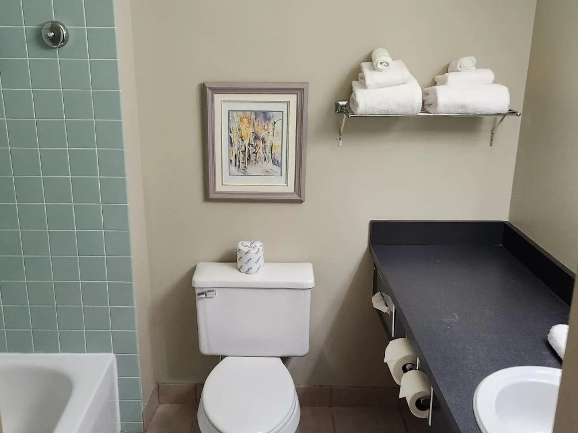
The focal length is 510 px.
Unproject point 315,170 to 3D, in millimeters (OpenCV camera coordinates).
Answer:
(109, -194, 2143)

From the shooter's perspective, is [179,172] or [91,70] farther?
[179,172]

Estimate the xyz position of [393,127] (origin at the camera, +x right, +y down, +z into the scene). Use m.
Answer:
(0.42, -0.36, 2.10)

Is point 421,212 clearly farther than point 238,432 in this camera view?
Yes

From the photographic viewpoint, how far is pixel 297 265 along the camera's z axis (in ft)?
7.29

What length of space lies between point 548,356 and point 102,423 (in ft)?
5.36

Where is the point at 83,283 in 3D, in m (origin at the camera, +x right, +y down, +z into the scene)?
(-0.84, 0.28, 2.07)

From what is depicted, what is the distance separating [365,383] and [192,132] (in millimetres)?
1410

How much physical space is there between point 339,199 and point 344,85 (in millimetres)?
468

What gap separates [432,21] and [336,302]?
123 cm

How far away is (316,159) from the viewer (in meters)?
2.13

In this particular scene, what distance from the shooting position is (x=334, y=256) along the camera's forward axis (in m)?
2.27

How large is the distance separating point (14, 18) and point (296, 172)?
1.21 m

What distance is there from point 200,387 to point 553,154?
5.90 feet

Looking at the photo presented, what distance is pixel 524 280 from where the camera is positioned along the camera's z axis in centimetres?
197

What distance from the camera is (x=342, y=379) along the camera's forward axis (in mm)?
2475

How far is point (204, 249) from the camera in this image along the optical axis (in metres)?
2.24

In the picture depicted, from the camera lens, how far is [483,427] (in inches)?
47.5

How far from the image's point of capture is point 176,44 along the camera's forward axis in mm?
1967

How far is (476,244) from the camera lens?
2.27 metres
